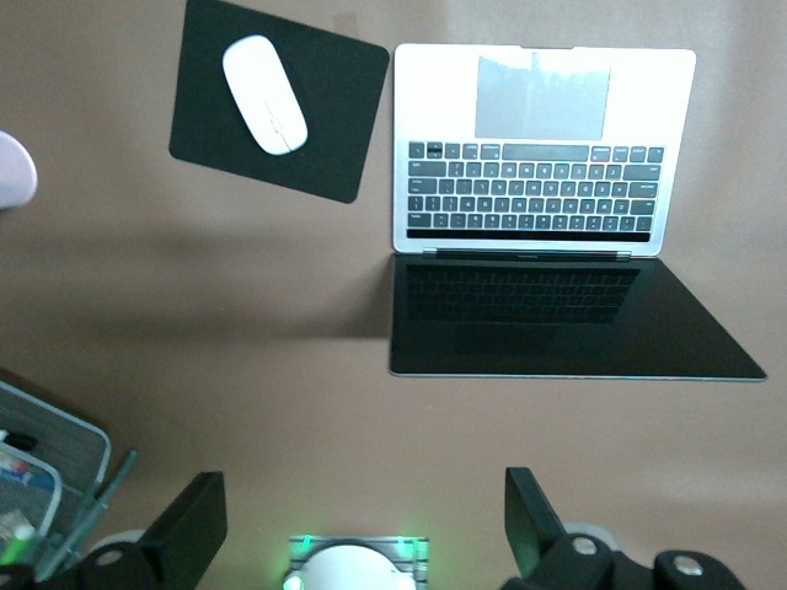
**Question:** Can you tell how far the laptop located at (536,154) is from the camera? Roughly is fine.
**Answer:** 50 cm.

**Question:** Judging by the image, how wide do you think the white mouse located at (255,74) is? Roughly is fine.
**Answer:** 6 cm.

